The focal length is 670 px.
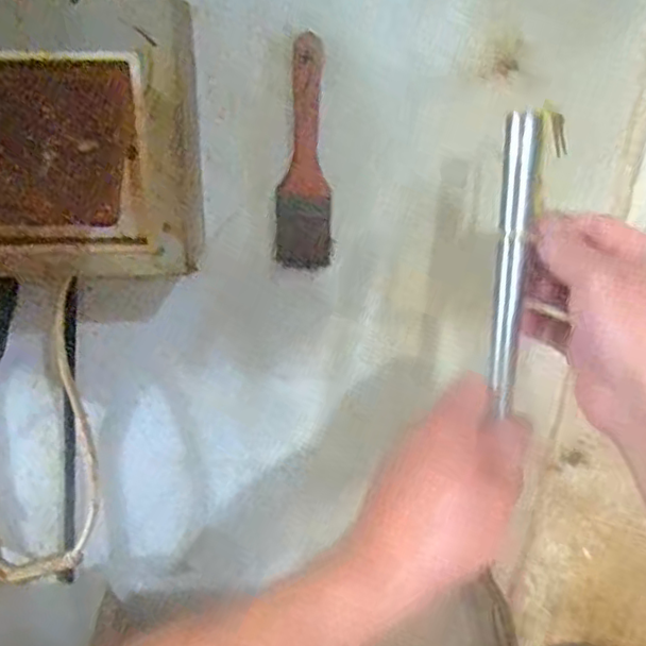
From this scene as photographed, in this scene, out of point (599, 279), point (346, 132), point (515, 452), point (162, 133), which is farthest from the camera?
point (346, 132)

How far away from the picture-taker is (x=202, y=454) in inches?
24.15

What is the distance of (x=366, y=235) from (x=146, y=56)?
220 mm

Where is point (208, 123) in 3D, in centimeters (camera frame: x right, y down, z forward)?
(-8.9, -15.5, 52.0)

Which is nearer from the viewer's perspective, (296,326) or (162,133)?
(162,133)

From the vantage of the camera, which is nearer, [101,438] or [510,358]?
[510,358]

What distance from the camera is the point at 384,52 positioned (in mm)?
503

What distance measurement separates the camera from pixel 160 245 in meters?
0.468

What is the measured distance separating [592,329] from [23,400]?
1.527 ft

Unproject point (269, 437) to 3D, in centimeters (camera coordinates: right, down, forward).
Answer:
(-4.9, 10.5, 61.2)

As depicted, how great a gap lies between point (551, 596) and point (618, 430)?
42.8 cm

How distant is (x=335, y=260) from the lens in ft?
1.825

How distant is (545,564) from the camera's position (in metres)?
0.684

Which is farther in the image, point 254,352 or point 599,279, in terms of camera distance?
point 254,352

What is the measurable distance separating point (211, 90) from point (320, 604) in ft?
1.243

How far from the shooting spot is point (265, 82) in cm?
51.3

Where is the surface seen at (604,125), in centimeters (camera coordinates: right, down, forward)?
(22.6, -15.9, 53.8)

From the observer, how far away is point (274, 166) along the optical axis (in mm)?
532

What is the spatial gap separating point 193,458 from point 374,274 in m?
0.236

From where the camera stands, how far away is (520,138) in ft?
1.282

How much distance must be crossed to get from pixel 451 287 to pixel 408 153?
0.126 meters

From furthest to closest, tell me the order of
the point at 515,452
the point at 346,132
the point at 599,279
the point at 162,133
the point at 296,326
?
the point at 296,326 > the point at 346,132 > the point at 162,133 > the point at 515,452 > the point at 599,279

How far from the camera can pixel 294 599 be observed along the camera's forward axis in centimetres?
30.5
